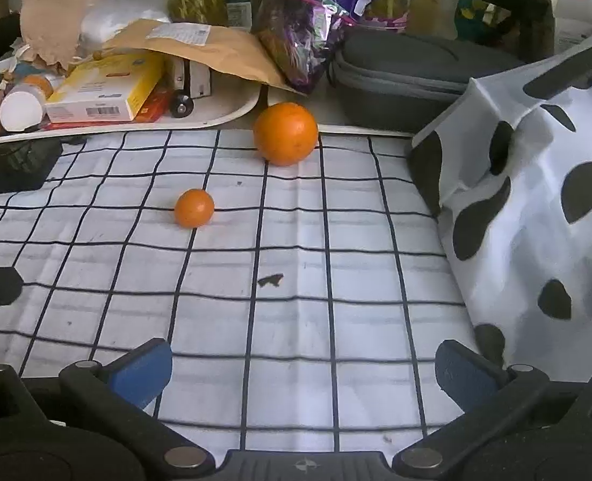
| the spot at (506, 307) depth | 22 centimetres |
| distant one of the spot at (364, 422), the spot at (306, 311) | the spot at (306, 311) |
| the spot at (221, 448) z-depth | 18 centimetres |
| the spot at (472, 177) depth | 28 centimetres |
